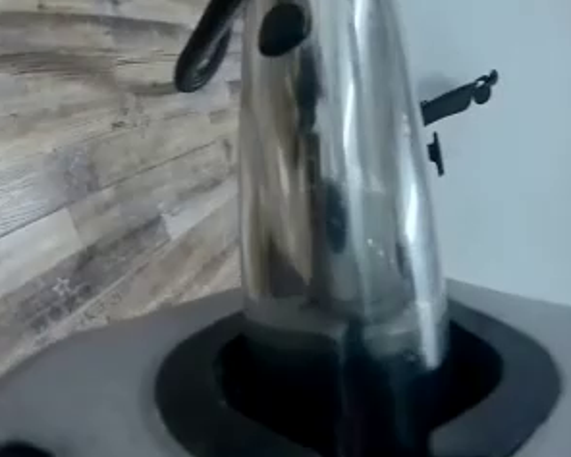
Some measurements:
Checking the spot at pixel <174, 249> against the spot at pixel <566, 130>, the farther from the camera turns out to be the spot at pixel <566, 130>.
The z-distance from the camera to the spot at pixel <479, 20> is 1.3 m.
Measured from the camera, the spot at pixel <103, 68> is 0.5 m away.
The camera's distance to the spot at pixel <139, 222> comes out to 0.7 m.
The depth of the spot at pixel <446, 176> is 2.0 m.
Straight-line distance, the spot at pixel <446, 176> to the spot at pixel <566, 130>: 1.0 m.
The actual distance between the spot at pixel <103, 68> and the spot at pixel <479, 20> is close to 2.1 m.
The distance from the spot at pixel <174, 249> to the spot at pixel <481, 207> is 2.2 m.
